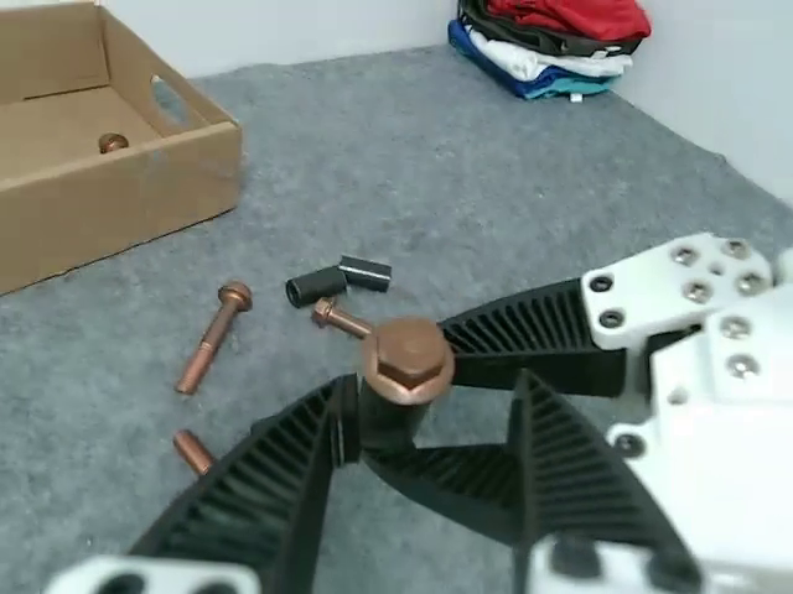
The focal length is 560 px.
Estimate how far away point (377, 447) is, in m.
0.14
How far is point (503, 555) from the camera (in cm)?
27.4
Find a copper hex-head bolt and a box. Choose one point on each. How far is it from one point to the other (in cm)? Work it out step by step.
Copper hex-head bolt: at (409, 358), depth ~ 12.0 cm
Box: at (81, 79), depth ~ 43.9 cm
Difference across the image ~ 31.0 cm
Depth difference = 43.9 - 12.0 = 31.9 cm
Total distance = sqrt(difference across the image**2 + depth difference**2) = sqrt(31.0**2 + 31.9**2) = 44.5 cm
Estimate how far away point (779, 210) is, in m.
0.58
